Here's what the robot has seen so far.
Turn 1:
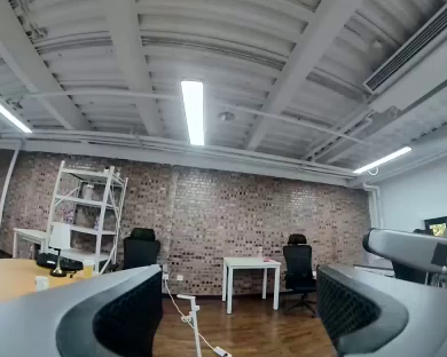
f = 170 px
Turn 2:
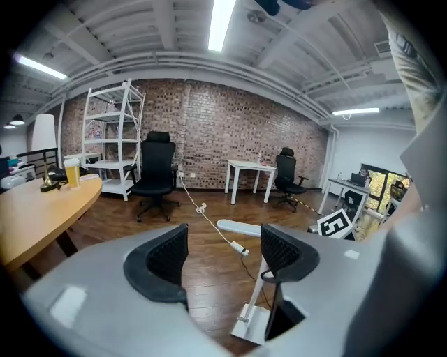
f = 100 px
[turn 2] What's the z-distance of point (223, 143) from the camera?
About 2.10 metres from the camera.

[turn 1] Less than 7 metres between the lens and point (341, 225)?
Yes

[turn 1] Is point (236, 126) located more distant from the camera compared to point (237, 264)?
Yes

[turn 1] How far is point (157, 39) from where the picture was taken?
Estimated at 1.45 metres.

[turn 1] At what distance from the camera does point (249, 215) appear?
The depth is 3.06 metres.

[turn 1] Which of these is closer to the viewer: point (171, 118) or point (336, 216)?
Pretty sure it's point (171, 118).

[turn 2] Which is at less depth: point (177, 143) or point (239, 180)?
Point (177, 143) is closer.

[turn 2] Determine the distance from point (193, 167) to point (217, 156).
Looks like 0.54 metres.

